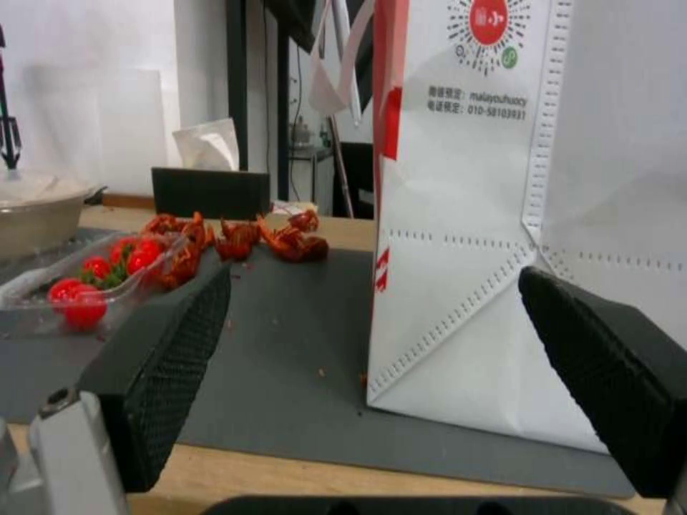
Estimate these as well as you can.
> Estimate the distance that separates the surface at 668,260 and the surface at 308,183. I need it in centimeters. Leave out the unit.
174.3
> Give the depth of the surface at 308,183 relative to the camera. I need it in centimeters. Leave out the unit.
185.8
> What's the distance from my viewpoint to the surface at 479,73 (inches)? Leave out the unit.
7.5
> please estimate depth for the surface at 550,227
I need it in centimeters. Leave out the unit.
19.4
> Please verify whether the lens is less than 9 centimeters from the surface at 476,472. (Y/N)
N
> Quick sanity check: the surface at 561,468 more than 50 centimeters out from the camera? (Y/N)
N
